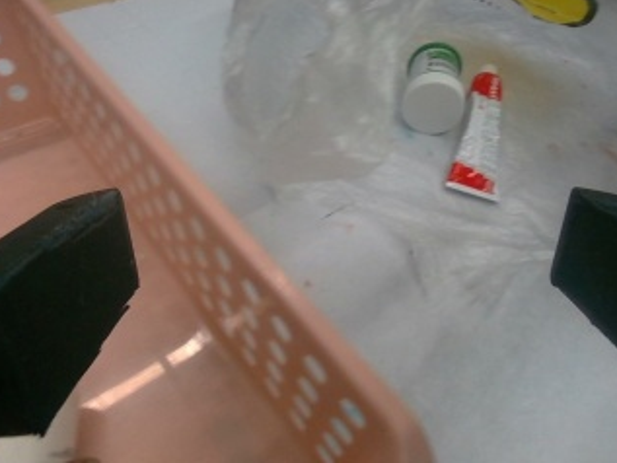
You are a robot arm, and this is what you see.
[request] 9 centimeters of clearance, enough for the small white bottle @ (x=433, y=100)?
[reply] Yes.
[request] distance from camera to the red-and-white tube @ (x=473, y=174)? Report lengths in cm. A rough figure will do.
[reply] Approximately 26 centimeters.
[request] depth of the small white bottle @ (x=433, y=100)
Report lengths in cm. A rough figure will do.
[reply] The camera is 27 centimeters from the small white bottle @ (x=433, y=100).
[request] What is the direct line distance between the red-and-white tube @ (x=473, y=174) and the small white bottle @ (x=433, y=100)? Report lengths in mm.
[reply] Approximately 55 millimeters.
